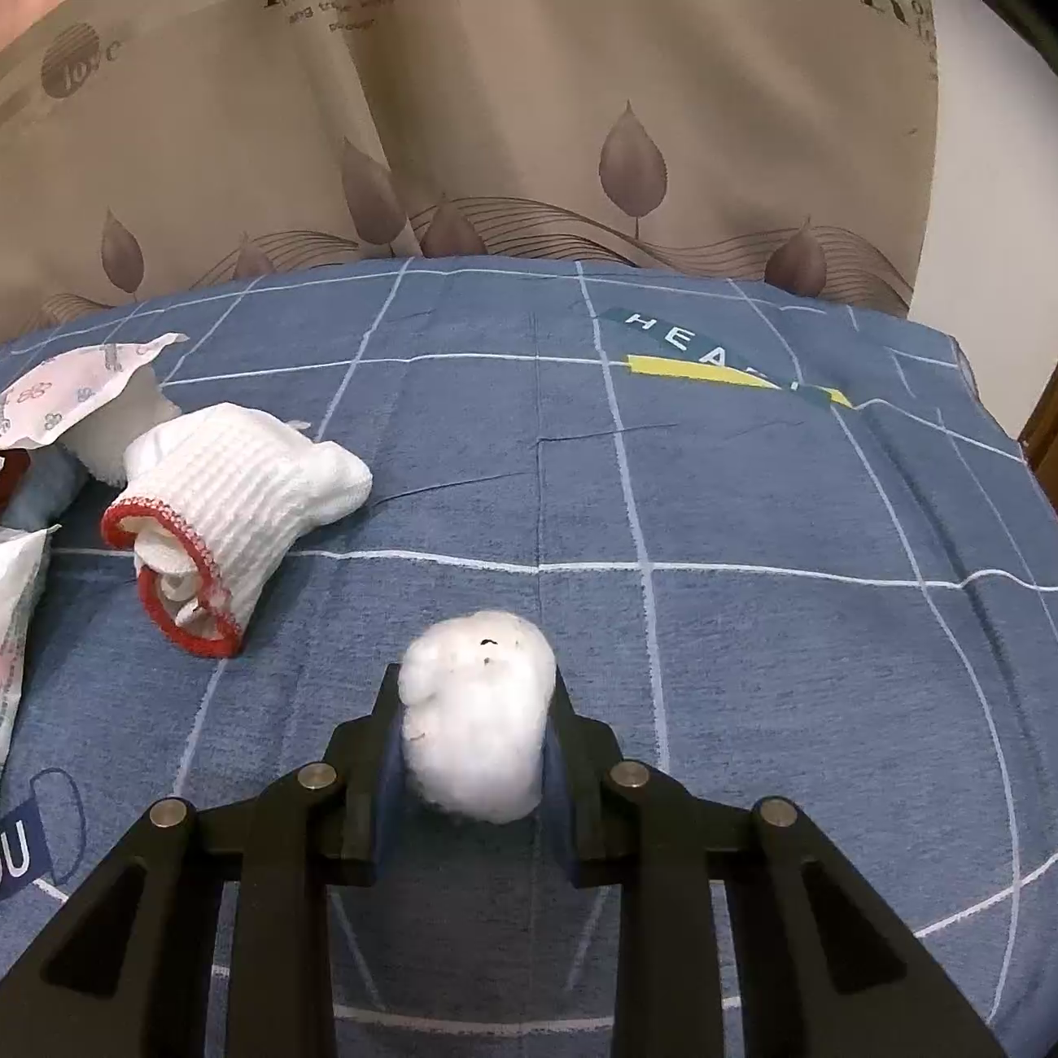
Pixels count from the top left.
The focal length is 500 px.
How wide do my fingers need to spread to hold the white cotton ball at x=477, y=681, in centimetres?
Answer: about 2.8 cm
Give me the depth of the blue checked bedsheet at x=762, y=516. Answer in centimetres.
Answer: about 16.0 cm
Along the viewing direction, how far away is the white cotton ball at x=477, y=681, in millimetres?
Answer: about 94 mm
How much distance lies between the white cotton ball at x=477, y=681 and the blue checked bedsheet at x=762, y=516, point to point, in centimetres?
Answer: about 12.9 cm
